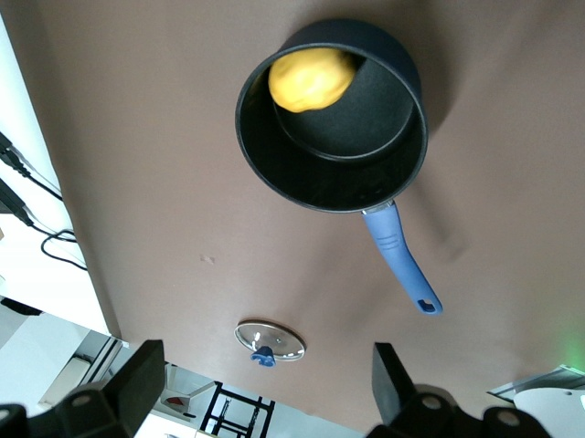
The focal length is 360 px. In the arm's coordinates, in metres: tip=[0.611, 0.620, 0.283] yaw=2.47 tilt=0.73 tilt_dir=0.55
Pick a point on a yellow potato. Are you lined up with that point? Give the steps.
Yellow potato: at (309, 78)
Spot straight below the gripper: (360, 90)
Error right in the image ≈ -0.038 m
Error up in the image ≈ 0.032 m
Image right, in the arm's axes = (cos(yaw), sin(yaw)) = (cos(2.47), sin(2.47)) = (-0.783, 0.622)
Image up, in the arm's axes = (-sin(yaw), cos(yaw)) = (-0.622, -0.783)
Move = error right × image right + error up × image up = -0.038 × (-0.783, 0.622) + 0.032 × (-0.622, -0.783) = (0.010, -0.049) m
Target = tip + move = (0.611, 0.620) + (0.010, -0.049) = (0.621, 0.571) m
Length of the move = √(0.010² + (-0.049)²) = 0.050 m
Lined up (within 0.02 m)? 0.050 ≥ 0.02, so no
